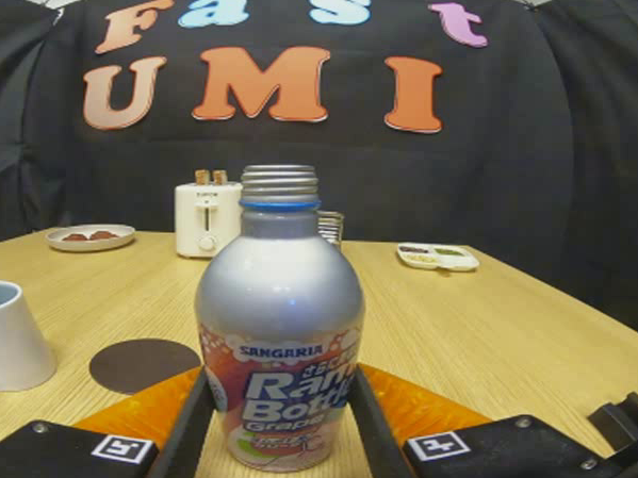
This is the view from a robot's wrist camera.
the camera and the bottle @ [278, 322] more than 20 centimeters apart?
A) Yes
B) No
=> B
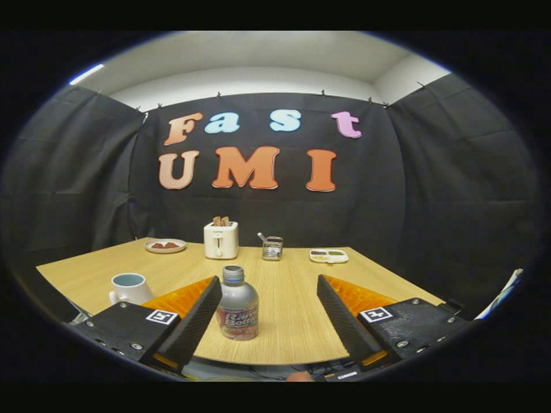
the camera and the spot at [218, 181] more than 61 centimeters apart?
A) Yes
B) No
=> A
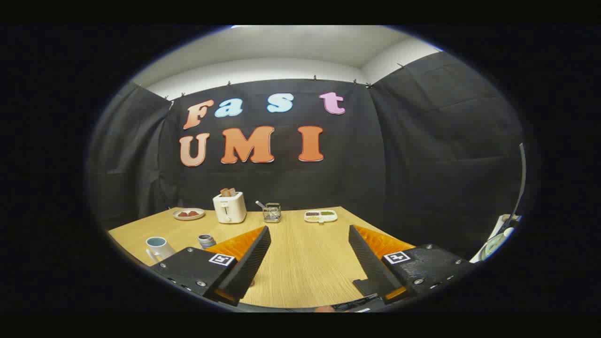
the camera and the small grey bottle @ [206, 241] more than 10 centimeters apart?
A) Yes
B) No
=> A
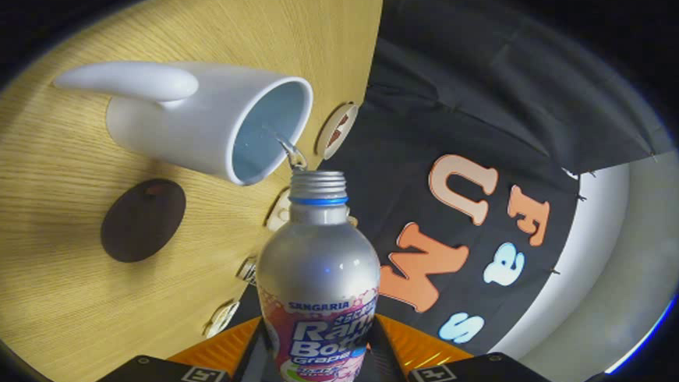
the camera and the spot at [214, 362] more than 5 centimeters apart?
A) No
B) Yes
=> B
